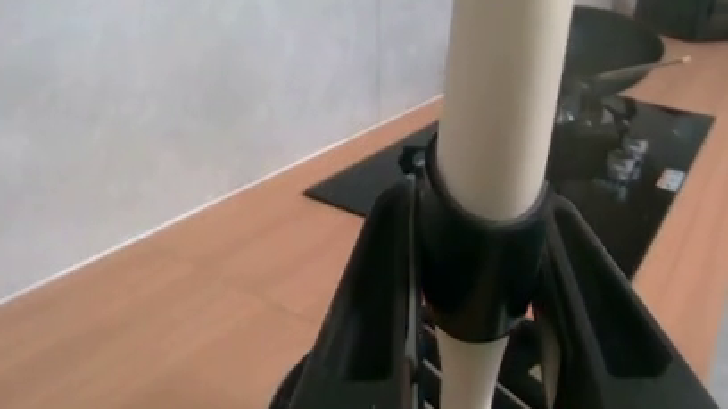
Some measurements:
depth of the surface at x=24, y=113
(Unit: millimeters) 563
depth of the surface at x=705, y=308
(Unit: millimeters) 554
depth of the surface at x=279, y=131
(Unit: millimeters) 854
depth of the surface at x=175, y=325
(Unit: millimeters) 553
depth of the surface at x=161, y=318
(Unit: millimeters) 561
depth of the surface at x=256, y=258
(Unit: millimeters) 665
